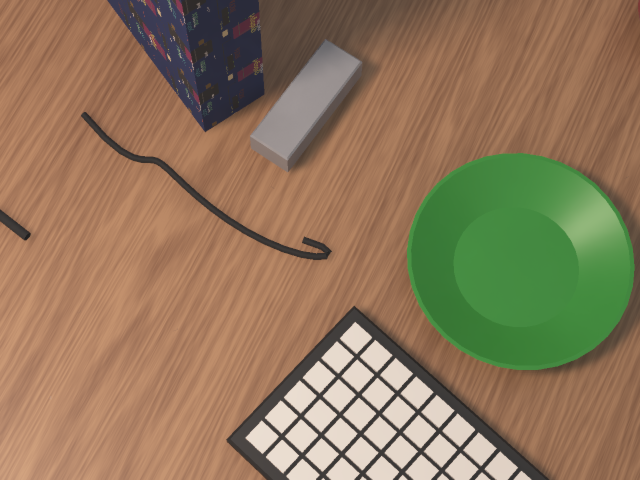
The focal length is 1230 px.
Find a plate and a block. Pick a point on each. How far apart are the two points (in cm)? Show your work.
Plate: at (520, 261), depth ≈ 89.5 cm
Block: at (306, 105), depth ≈ 90.8 cm
Difference in the image plane ≈ 19.3 cm
Depth difference = 90.8 - 89.5 = 1.3 cm
Straight-line distance = √(difference in the image plane² + depth difference²) = √(19.3² + 1.3²) = 19.3 cm
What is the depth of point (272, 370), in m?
0.87
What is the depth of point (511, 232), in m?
0.90
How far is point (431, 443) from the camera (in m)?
0.84
